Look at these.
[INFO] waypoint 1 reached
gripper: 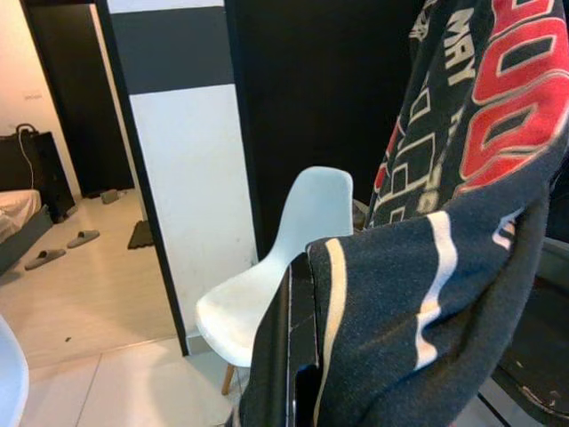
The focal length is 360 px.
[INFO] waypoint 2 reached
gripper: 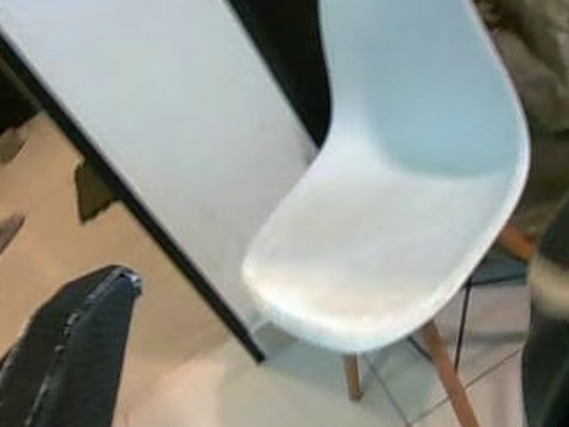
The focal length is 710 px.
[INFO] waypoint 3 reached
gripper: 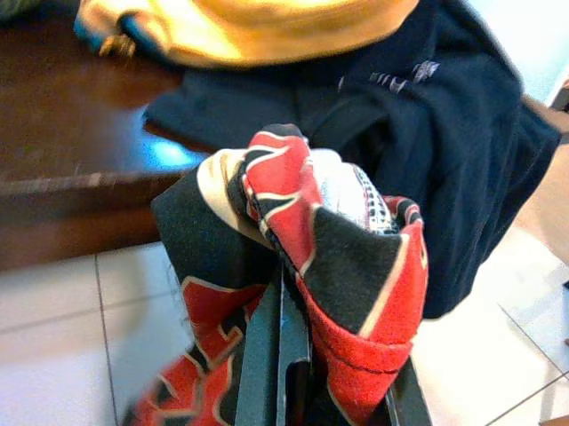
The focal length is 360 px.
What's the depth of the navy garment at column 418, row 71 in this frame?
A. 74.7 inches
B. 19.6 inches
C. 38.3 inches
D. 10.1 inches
D.
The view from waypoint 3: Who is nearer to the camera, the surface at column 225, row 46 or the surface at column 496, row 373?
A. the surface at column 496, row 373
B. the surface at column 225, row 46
B.
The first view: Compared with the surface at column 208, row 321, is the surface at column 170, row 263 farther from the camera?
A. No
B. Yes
B.
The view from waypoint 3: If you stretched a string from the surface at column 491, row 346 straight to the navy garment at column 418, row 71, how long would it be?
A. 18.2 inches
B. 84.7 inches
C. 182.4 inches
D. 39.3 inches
D.
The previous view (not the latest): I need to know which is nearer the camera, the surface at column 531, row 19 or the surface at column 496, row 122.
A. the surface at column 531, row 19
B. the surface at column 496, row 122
B.
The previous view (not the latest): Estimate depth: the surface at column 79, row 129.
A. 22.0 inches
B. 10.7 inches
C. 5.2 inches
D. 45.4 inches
D.
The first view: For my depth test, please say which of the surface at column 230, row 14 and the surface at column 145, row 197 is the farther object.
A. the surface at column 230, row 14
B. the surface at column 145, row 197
B.
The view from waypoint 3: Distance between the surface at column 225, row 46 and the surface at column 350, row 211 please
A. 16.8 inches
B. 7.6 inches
B.
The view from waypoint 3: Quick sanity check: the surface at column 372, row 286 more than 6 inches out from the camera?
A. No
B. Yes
A.
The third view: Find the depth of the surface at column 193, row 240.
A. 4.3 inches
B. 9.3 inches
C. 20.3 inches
A.
